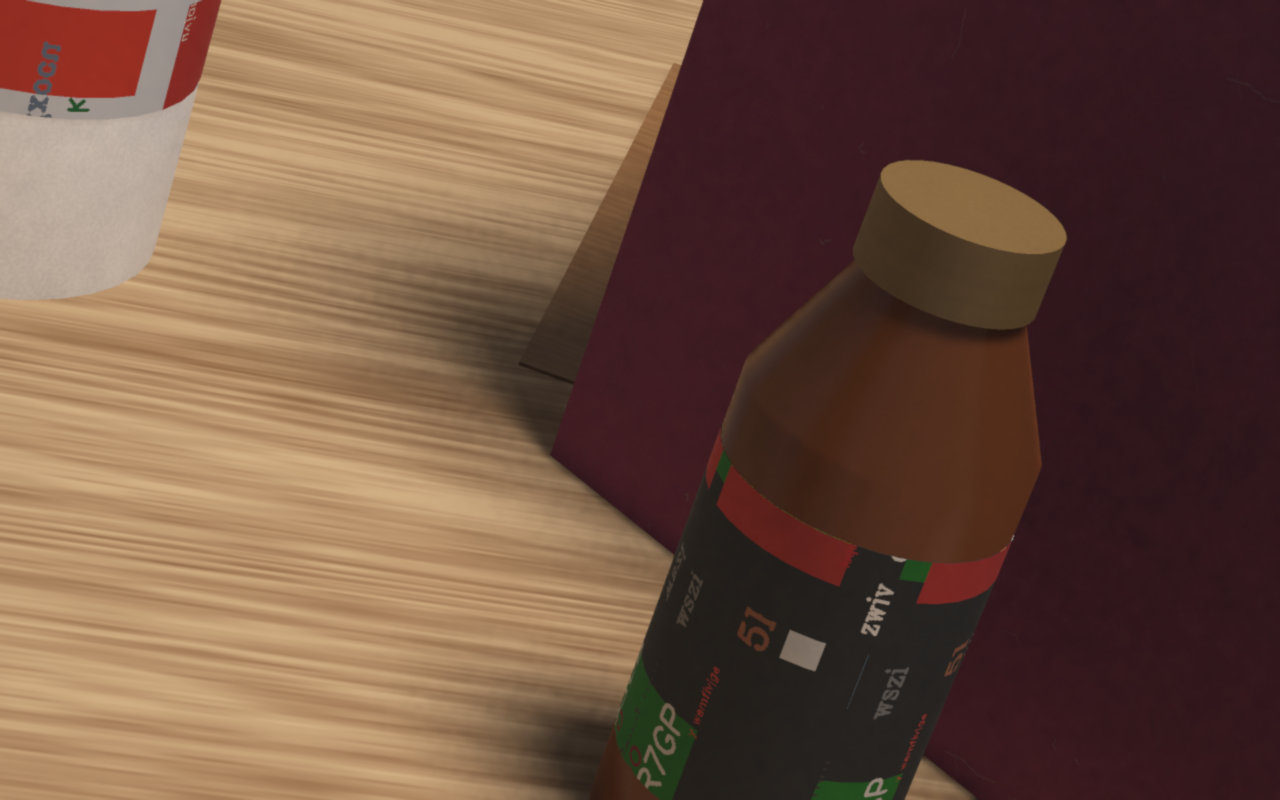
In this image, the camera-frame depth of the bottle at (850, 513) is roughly 484mm.
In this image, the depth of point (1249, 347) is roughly 522mm.
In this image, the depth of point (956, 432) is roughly 482mm.
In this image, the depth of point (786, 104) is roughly 586mm.
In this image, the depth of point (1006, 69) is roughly 550mm.
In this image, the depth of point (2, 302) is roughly 627mm.
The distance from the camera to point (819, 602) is 491mm.
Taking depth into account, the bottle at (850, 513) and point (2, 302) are 216mm apart.
